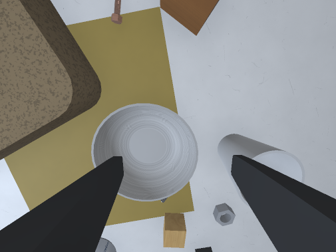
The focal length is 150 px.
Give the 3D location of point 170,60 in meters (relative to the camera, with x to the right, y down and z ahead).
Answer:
(0.003, -0.097, 0.219)

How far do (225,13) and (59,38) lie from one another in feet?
0.704

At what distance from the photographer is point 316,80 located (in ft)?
0.756

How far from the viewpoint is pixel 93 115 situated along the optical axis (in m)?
0.235

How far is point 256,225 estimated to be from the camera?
0.976 ft

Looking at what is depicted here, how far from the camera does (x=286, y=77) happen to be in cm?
22.9

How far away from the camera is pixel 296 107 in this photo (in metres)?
0.240

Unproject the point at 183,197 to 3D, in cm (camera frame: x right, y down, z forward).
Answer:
(2.9, 13.2, 27.6)

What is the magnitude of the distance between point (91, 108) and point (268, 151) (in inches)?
9.58

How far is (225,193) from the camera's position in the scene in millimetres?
278

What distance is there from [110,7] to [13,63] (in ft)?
0.523

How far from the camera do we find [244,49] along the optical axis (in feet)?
0.714

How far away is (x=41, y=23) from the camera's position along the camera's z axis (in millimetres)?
150

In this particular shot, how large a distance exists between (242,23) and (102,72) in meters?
0.214

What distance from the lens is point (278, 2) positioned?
20.4cm

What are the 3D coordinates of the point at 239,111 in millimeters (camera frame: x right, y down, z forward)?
(116, -23, 240)
